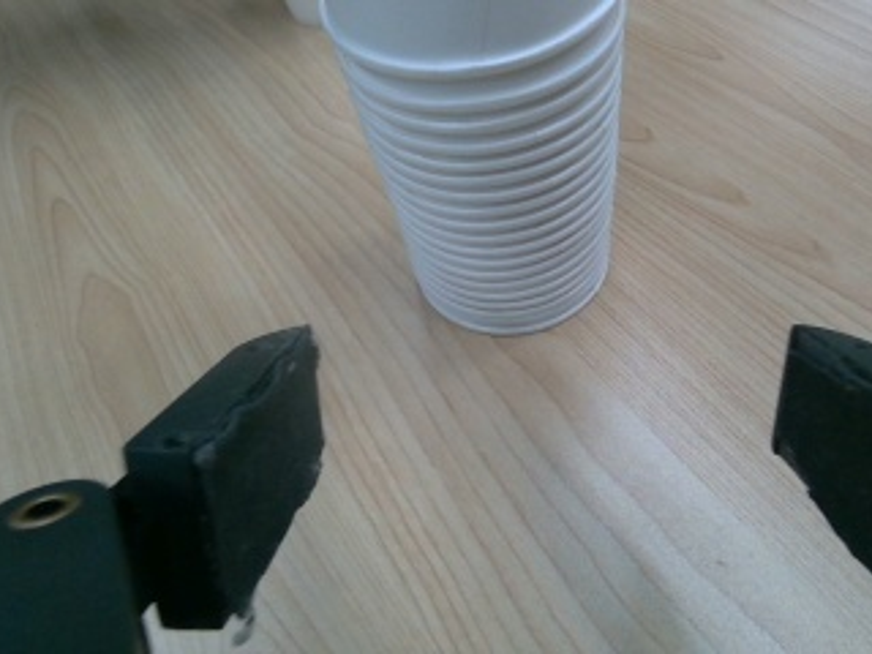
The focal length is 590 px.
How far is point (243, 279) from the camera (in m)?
0.234
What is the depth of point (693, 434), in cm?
18.0
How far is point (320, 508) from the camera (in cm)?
18.1
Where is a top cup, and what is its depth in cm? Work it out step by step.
Location: (423, 39)
Edges: (333, 39), (579, 39)
Apparent size = 579 − 333 = 246 px
True size ≈ 5.4 cm
Distance from the camera = focal length × true size / apparent size = 590 × 5.4 / 246 = 13.0 cm
